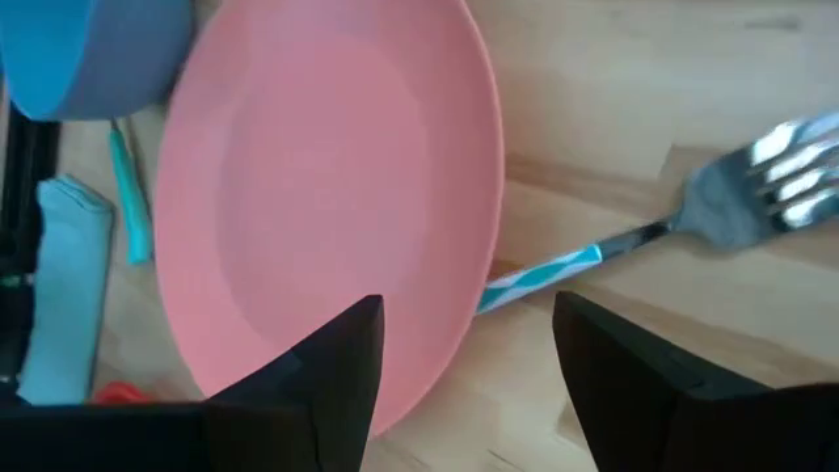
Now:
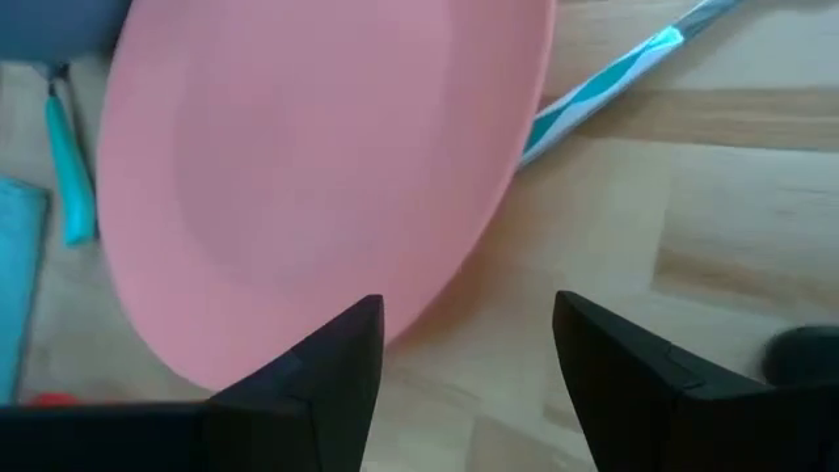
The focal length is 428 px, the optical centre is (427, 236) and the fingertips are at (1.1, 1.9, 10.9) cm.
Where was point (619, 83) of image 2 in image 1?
[548, 282]
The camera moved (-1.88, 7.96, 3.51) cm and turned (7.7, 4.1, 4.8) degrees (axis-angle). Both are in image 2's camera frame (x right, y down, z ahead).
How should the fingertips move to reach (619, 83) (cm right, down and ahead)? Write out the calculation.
Same point in image 1: (548, 282)
Lens distortion: small
With the camera's turn undone = (548, 282) rotated by (-7.7, -4.1, -4.8) degrees = (524, 331)
Shift in y = 331 − 83 = 248 px
Pixels from centre = 331 − 236 = 95 px
Depth = (focal length × move down − pixels from centre × move ahead) / shift = (428 × 7.96 − 95 × 3.51) / 248 = (3406.88 − 333.45) / 248 = 3073.43 / 248 = 12.4 cm
Right of the camera = (x − centre x) × depth / focal length = (619 − 427) × 12.4 / 428 = 5.6 cm
Down from the camera = (y − centre y) × depth / focal length = (83 − 236) × 12.4 / 428 = -4.4 cm
From the fingertips = (right, down, depth) − fingertips = (5.6, -4.4, 12.4) − (1.1, 1.9, 10.9) = (4.5, -6.3, 1.5) cm
Is that point where the fingertips would close? no
